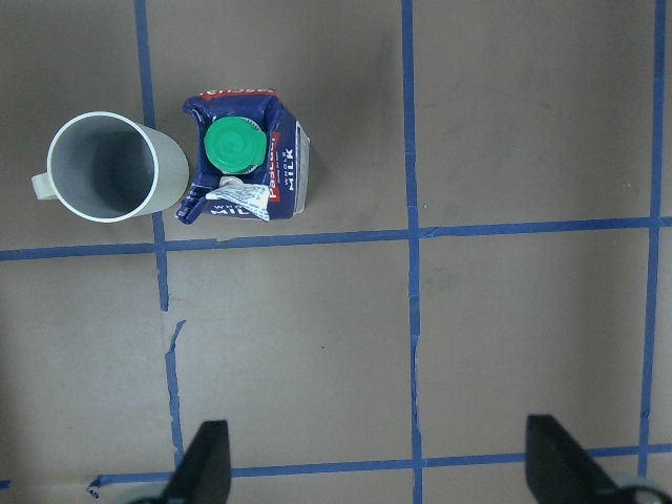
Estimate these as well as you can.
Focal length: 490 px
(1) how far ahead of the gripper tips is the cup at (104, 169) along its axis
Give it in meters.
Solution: About 0.297 meters.
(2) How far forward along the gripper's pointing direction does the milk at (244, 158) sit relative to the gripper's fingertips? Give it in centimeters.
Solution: About 12.1 centimeters.
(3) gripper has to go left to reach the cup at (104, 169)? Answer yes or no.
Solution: Yes.
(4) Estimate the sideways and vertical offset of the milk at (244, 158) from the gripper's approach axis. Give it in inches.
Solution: 2.6 inches left, then 4.0 inches up.
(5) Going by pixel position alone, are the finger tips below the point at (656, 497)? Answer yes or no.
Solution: No.
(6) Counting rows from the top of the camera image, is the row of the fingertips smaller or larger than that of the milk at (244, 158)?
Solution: Larger.
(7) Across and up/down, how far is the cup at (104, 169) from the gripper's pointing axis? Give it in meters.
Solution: 0.228 meters left, then 0.107 meters up.
